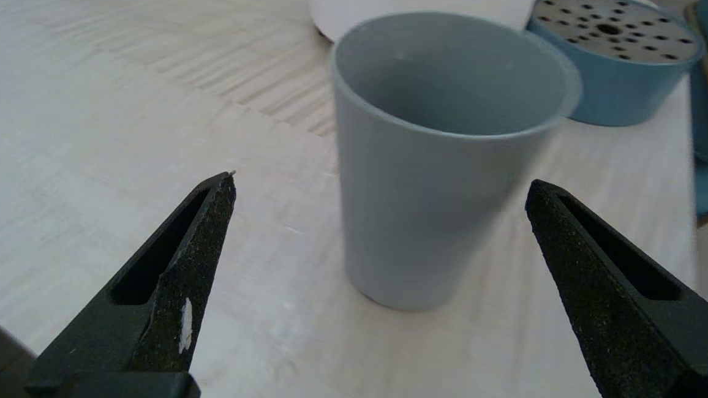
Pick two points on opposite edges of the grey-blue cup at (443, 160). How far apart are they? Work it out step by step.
Real size: about 6.8 cm
Endpoints: (333, 88), (506, 202)
Size in the image = sqrt((506 - 333)^2 + (202 - 88)^2) = 207 px
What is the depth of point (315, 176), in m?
0.264
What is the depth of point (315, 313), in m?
0.192
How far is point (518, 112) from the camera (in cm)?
15.0
